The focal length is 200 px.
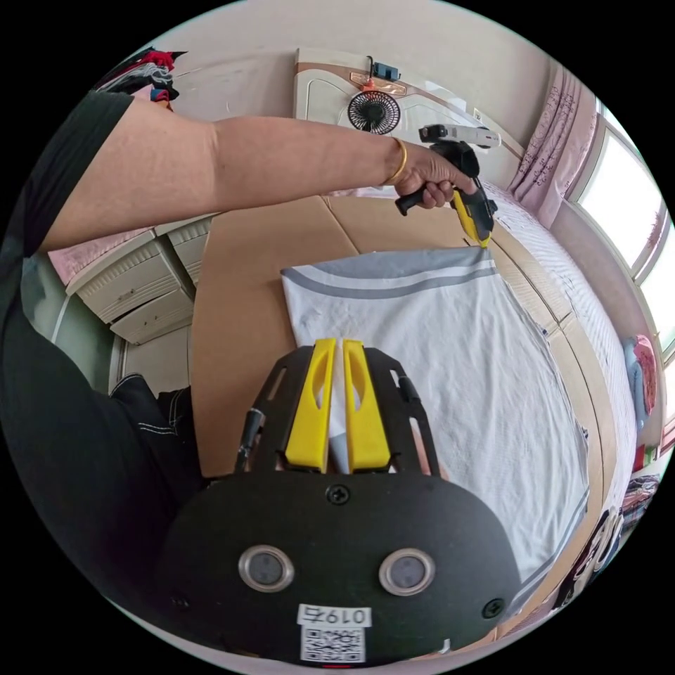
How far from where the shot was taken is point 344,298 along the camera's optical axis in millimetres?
302

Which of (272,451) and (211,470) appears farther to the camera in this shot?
(211,470)

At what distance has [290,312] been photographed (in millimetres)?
282

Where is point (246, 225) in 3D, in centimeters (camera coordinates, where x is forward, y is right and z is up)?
(41.0, -23.0, 29.3)

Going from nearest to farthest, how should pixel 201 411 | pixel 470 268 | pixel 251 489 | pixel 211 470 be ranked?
pixel 251 489 < pixel 211 470 < pixel 201 411 < pixel 470 268

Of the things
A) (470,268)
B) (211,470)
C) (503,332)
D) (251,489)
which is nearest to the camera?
(251,489)

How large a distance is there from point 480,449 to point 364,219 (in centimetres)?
54.5

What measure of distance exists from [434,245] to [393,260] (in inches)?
8.11

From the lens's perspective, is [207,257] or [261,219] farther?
[261,219]

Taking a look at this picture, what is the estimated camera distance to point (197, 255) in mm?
769

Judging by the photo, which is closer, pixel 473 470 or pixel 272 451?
pixel 272 451

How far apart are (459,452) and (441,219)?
68.9 centimetres

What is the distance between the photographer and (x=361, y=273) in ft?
1.049

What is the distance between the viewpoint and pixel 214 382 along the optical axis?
234 millimetres

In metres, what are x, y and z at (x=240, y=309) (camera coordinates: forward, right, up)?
(0.290, -0.157, 0.053)

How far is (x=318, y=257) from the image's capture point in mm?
358

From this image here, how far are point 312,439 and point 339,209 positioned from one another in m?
0.568

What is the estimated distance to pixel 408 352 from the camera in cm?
26.9

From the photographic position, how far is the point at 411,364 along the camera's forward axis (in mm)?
260

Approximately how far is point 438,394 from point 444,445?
0.069 metres

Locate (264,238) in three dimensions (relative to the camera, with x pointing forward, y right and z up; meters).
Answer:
(0.382, -0.164, 0.229)

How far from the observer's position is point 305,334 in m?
0.267

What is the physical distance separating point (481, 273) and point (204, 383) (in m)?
0.598
